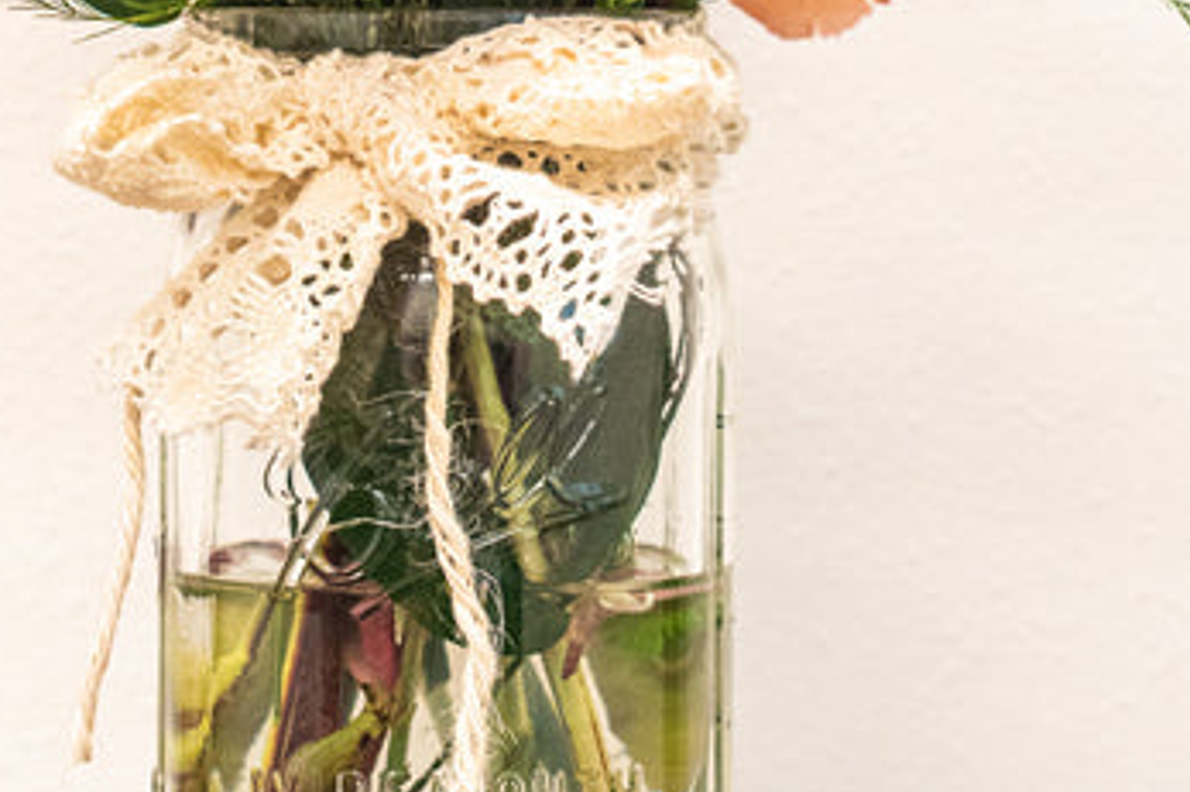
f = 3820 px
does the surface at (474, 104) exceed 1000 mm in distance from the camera No.
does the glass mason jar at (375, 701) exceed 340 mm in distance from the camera Yes.
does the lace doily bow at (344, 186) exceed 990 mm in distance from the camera No.
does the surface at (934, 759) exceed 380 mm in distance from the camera Yes.
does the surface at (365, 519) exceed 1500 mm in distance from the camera No.
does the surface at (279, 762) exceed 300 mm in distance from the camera Yes.
